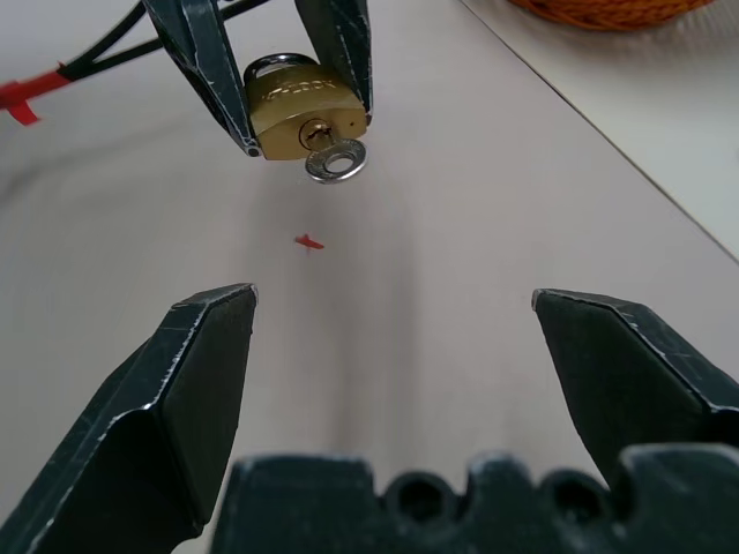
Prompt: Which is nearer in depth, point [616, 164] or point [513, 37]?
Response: point [616, 164]

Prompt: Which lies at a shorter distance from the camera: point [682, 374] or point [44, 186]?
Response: point [682, 374]

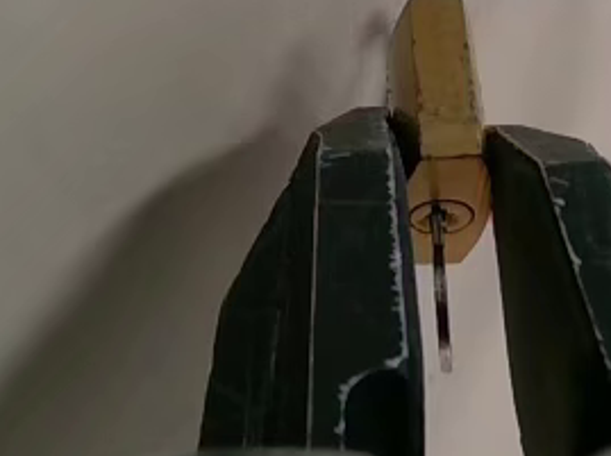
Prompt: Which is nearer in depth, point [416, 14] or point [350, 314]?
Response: point [350, 314]

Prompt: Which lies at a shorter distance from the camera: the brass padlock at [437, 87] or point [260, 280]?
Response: point [260, 280]

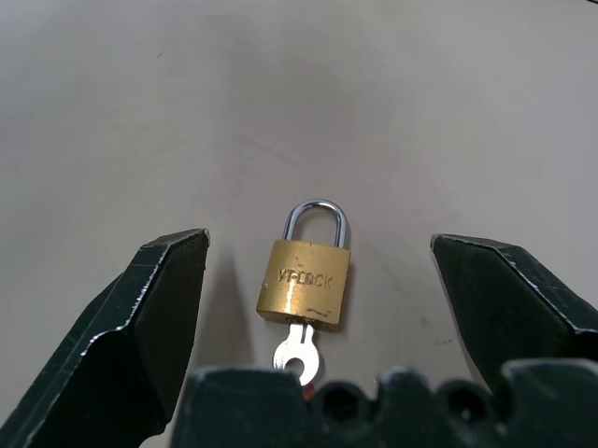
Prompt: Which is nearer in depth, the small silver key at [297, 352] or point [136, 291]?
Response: point [136, 291]

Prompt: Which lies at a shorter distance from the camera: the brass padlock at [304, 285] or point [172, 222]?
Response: the brass padlock at [304, 285]

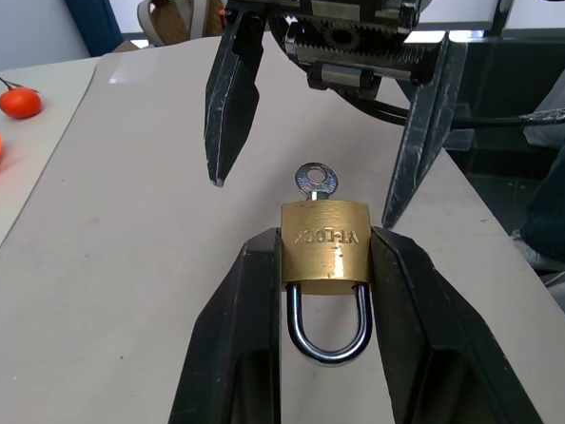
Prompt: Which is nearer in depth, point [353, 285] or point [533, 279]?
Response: point [353, 285]

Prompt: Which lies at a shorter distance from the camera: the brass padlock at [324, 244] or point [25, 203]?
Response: the brass padlock at [324, 244]

